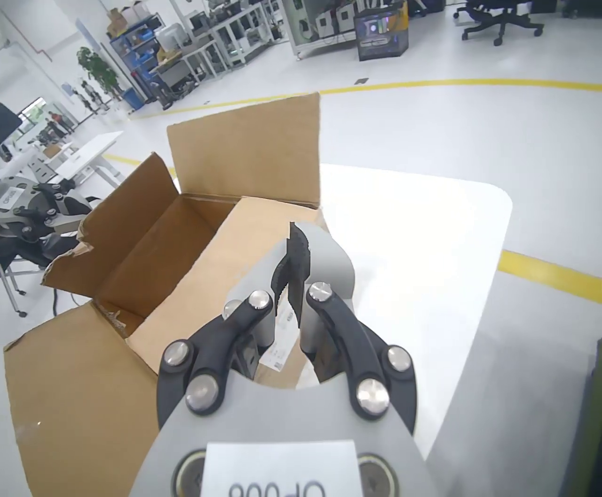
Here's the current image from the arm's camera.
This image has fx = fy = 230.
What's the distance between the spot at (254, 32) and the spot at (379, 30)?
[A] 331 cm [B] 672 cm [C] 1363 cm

[A]

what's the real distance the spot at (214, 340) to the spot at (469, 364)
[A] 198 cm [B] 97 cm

[B]

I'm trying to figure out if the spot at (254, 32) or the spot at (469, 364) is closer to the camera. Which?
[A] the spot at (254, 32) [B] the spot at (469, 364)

[B]

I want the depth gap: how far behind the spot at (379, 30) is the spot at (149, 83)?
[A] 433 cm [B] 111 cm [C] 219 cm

[C]

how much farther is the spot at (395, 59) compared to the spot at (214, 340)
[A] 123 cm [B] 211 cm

[B]

